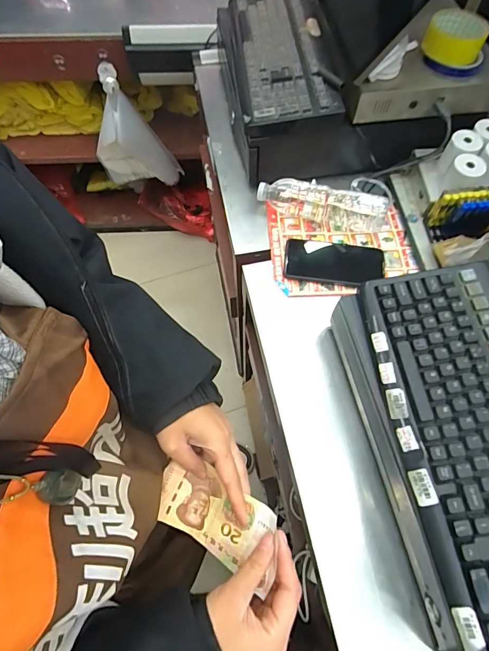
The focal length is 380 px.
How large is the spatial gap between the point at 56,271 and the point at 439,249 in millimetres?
563

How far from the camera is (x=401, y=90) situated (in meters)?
0.541

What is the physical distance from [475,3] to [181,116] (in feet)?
3.197

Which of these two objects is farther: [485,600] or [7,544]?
[485,600]

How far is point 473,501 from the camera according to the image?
1.258ft

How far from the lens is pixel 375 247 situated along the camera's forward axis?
2.112 ft

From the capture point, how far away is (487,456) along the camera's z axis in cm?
39.4

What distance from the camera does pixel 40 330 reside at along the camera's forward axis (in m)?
0.248

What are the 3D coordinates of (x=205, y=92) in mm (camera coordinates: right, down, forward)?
(-92, -551, 849)

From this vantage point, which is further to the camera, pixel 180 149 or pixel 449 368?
pixel 180 149

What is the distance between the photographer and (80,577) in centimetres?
25.5

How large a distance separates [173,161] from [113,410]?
1188 mm

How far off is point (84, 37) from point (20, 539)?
1.175 meters

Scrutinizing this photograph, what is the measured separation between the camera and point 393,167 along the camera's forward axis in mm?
665

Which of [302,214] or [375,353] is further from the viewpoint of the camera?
[302,214]

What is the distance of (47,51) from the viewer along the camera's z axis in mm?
985

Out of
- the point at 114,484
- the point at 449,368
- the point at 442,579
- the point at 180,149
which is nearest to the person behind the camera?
the point at 114,484

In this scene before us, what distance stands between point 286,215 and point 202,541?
0.509 m

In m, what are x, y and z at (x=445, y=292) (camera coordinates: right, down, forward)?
(0.244, -0.042, 0.456)

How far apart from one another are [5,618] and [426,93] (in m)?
0.726

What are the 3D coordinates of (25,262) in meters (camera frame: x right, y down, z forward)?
(-0.141, -0.041, 0.243)

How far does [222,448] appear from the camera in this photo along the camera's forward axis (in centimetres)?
36.1

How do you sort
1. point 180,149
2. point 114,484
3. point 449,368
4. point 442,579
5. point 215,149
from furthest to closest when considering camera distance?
1. point 180,149
2. point 215,149
3. point 449,368
4. point 442,579
5. point 114,484
